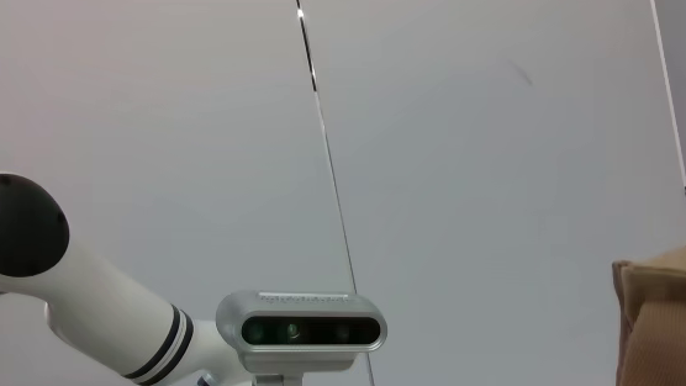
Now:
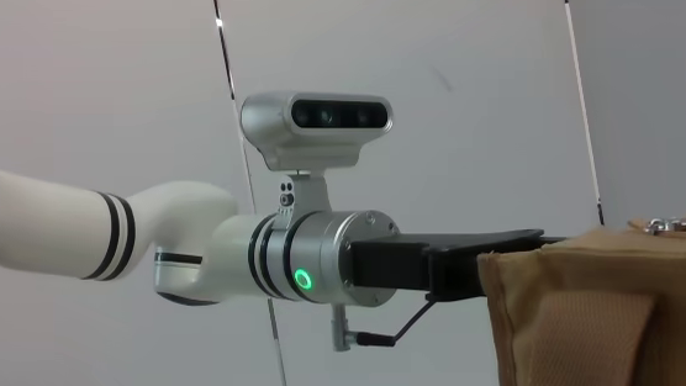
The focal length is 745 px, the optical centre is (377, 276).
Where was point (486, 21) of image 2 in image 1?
[566, 11]
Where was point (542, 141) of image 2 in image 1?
[625, 129]
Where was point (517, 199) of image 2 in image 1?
[600, 189]
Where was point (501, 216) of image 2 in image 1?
[584, 207]
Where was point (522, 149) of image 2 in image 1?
[605, 139]
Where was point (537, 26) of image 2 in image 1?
[618, 13]
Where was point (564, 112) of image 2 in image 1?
[648, 99]
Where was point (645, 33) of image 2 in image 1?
out of view
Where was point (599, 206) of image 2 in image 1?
out of view
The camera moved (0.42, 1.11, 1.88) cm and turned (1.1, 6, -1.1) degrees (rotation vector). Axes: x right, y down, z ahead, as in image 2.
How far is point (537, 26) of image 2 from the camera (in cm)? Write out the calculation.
In image 1: (618, 13)
Lens distortion: small
Corrected for the turn = (618, 13) rotated by (-1.1, -6, 1.1) degrees = (538, 40)
Disparity in y = 40 - 26 = 14 px
Pixels from centre = 40 - 276 = -236 px
Depth = (focal length × move down - pixels from centre × move ahead) / disparity = (745 × 1.11 - (-236) × 1.88) / 14 = (826.95 - (-443.68)) / 14 = 1270.63 / 14 = 90.8 cm
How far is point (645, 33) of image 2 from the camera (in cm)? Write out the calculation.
In image 1: out of view, so can't triangulate
Depth by eye ≈ 78.5 cm
